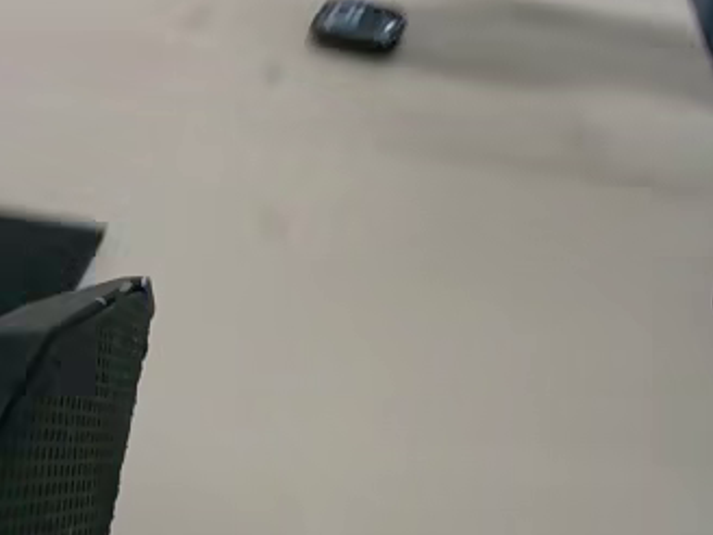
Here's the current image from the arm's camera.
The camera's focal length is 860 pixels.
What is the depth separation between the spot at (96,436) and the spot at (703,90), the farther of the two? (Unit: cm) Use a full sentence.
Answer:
The spot at (703,90) sits deeper in the scene than the spot at (96,436), by 29.6 centimetres.
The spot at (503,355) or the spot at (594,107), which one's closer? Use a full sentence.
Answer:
From the camera's viewpoint, the closer of the spot at (594,107) and the spot at (503,355) is the spot at (503,355).
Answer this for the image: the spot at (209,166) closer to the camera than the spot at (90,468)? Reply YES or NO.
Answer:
NO.
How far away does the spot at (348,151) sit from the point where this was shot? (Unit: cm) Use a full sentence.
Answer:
The photo places the spot at (348,151) at a depth of 32.1 centimetres.
